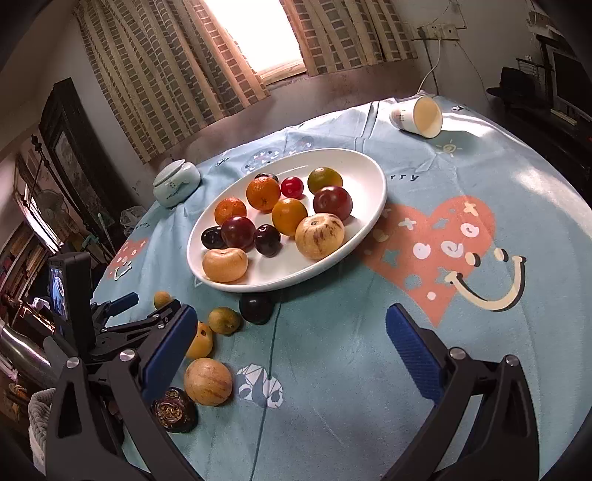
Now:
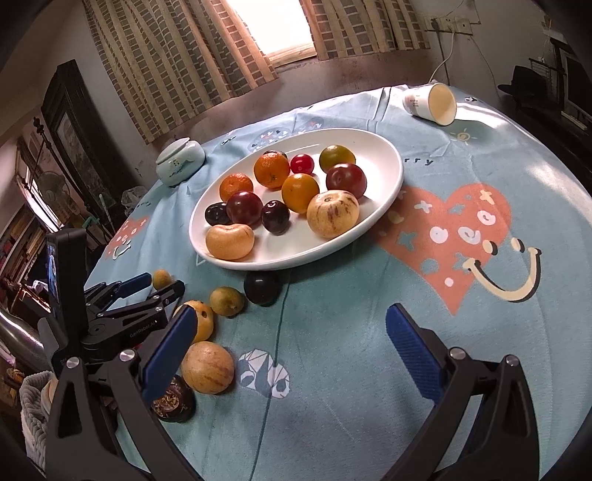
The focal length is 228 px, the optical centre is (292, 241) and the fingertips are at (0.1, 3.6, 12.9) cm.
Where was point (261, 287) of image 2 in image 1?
[255, 307]
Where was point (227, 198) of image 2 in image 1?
[222, 222]
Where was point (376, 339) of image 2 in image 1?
[361, 352]
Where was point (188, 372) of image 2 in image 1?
[190, 386]
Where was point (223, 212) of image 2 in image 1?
[218, 236]
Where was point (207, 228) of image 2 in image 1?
[204, 251]
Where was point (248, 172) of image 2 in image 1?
[241, 196]
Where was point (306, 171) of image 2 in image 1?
[296, 194]
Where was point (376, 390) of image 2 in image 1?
[362, 399]
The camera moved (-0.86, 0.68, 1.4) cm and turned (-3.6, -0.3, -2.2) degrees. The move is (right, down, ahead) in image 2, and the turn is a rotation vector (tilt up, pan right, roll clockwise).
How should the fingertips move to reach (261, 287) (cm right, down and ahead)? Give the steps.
In image 1: (255, 307)
Lens distortion: small
Without the rotation = (255, 307) rotated by (3.6, 0.3, 2.2) degrees = (255, 290)
Shift in x = 255 − 261 = -6 px, too small to triangulate
Depth by eye ≈ 17.7 cm
Right of the camera ≈ -2.5 cm
Down from the camera ≈ 3.7 cm
From the fingertips = (right, down, depth) − fingertips = (-2.5, 3.7, 17.7) − (0.1, 3.6, 12.9) = (-2.6, 0.1, 4.8) cm
Would the fingertips close on that exact spot? no
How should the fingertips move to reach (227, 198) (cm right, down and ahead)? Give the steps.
In image 1: (222, 222)
Lens distortion: small
Without the rotation = (222, 222) rotated by (3.6, 0.3, 2.2) degrees = (224, 205)
Shift in y = 205 − 198 = 7 px, too small to triangulate
Depth by eye ≈ 27.6 cm
Right of the camera ≈ -8.2 cm
Down from the camera ≈ -5.5 cm
From the fingertips = (right, down, depth) − fingertips = (-8.2, -5.5, 27.6) − (0.1, 3.6, 12.9) = (-8.3, -9.1, 14.7) cm
Would the fingertips close on that exact spot? no
